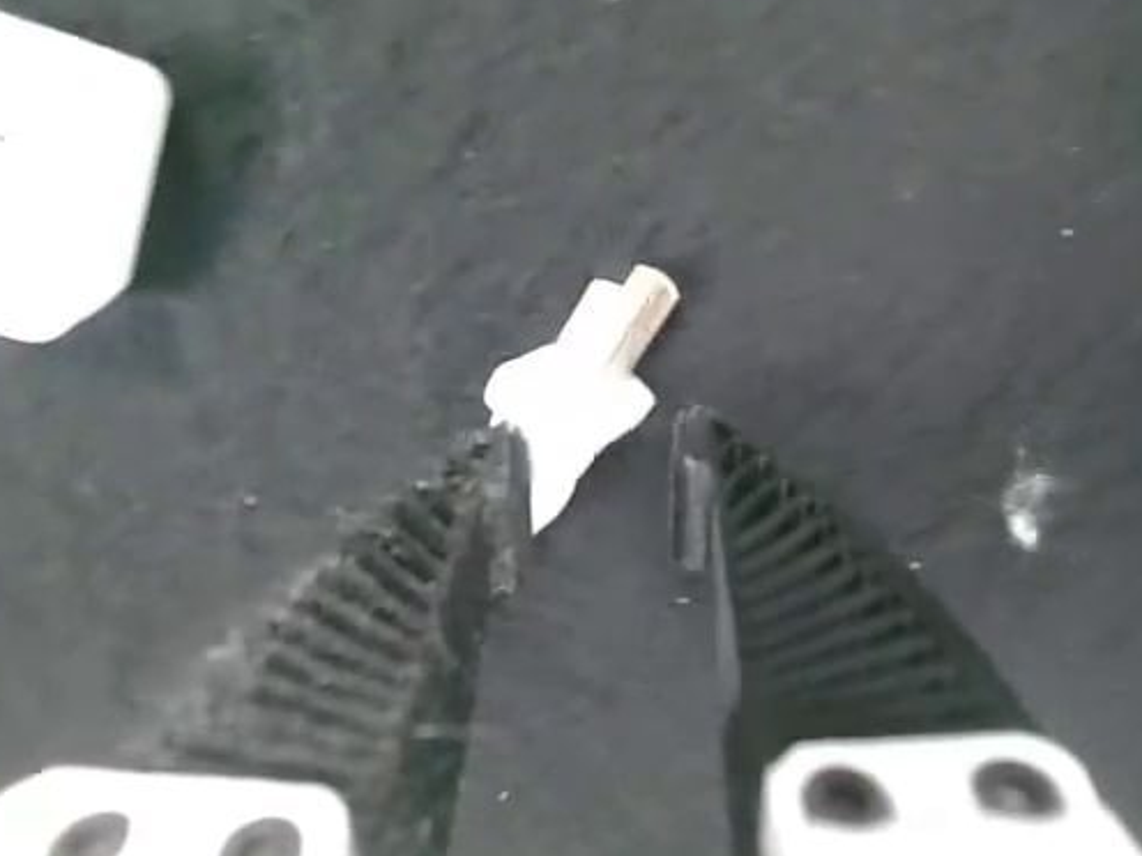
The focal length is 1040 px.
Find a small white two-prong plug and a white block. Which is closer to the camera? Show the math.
Small white two-prong plug: pixel (567, 396), depth ≈ 12.8 cm
White block: pixel (10, 194), depth ≈ 10.7 cm
Depths: 10.7 < 12.8
Closer: white block
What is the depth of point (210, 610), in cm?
14.2
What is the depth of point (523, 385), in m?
0.131
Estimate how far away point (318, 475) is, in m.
0.137
